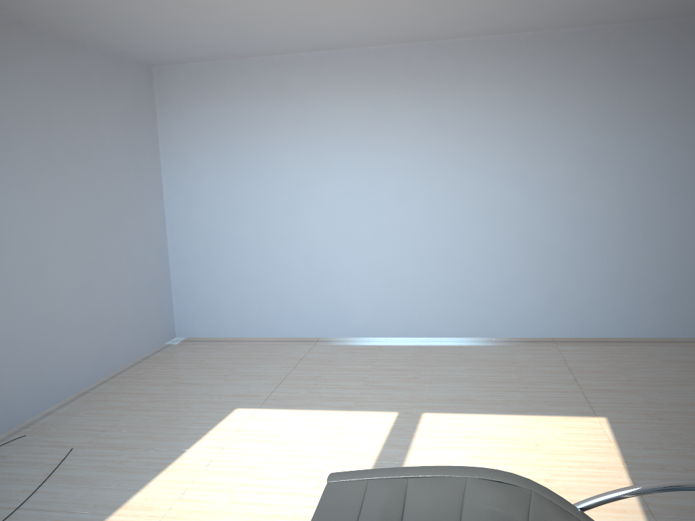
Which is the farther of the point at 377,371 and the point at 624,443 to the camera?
the point at 377,371

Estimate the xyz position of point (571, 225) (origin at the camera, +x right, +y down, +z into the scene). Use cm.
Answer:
(212, -33, 571)

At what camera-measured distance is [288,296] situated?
6330 millimetres

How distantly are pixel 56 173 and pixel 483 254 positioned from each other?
12.7 ft

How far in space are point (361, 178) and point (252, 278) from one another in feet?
5.17

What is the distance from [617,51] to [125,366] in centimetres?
537

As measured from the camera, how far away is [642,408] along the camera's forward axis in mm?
4134

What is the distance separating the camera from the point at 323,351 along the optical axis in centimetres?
593

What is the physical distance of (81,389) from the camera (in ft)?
16.3

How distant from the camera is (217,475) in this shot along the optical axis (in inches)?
136

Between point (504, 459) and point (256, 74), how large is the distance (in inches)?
173

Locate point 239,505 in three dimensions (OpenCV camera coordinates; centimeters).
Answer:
(-56, 127, 313)

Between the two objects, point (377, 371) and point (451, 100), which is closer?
point (377, 371)

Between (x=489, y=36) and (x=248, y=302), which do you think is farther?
(x=248, y=302)

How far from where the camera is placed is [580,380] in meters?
4.74

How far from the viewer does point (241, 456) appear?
3692mm

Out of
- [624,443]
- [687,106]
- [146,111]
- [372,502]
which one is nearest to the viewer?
[372,502]

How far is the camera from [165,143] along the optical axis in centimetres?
636

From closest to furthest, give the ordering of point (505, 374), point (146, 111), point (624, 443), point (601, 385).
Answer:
point (624, 443) → point (601, 385) → point (505, 374) → point (146, 111)

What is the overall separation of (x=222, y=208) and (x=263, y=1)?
254 cm

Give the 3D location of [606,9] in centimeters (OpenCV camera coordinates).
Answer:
(212, -205, 492)

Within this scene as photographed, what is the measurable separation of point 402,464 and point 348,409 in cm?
95

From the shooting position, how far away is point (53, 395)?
464cm
